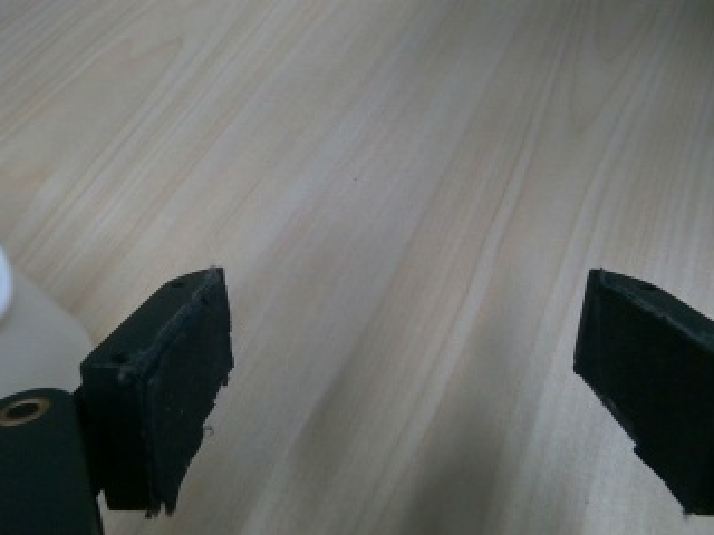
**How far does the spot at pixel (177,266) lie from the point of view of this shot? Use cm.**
about 15.9 centimeters

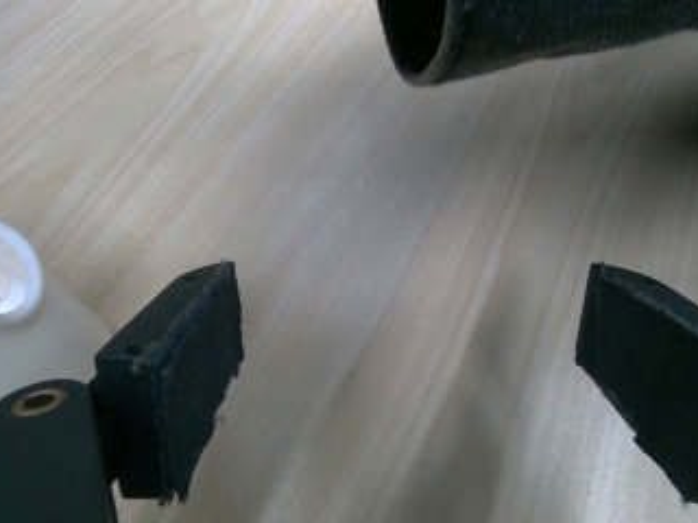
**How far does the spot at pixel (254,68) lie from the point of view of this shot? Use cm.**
about 20.8 centimeters

